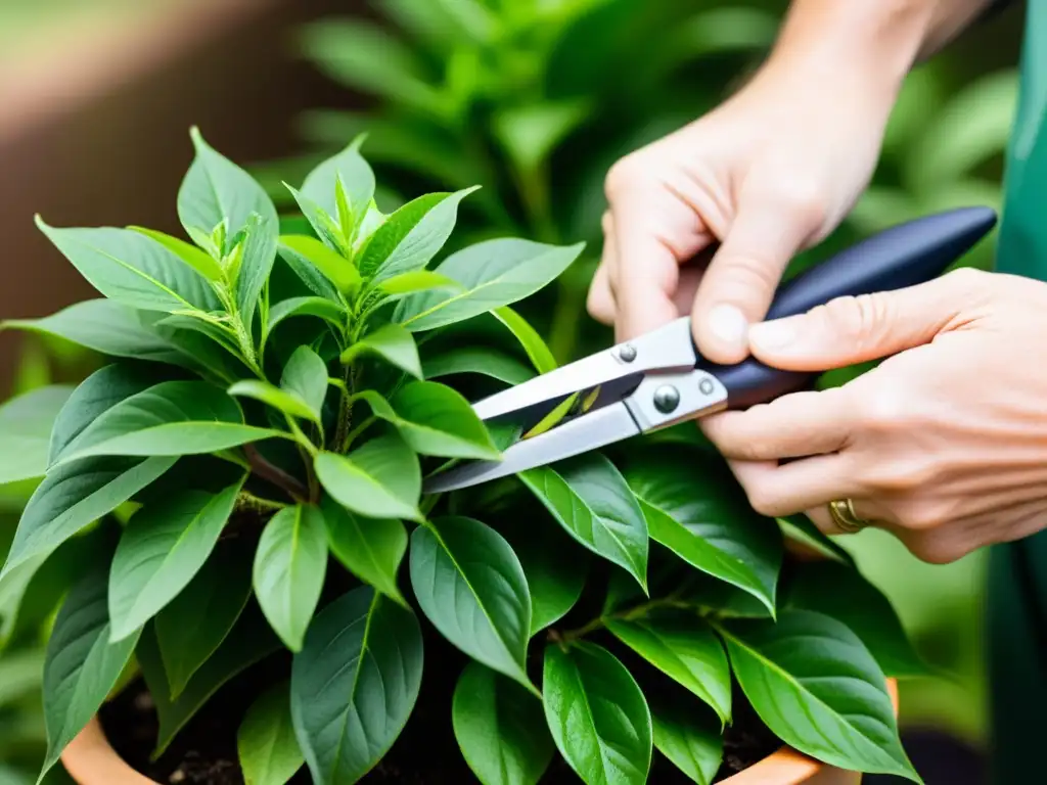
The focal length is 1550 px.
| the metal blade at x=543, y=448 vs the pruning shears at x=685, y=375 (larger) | The pruning shears. |
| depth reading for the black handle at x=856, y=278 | 52.0 cm. |
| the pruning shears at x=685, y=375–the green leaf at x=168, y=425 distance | 17.0 cm. |
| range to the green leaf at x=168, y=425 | 43.9 cm. |
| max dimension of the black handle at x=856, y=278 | 10.7 cm. |
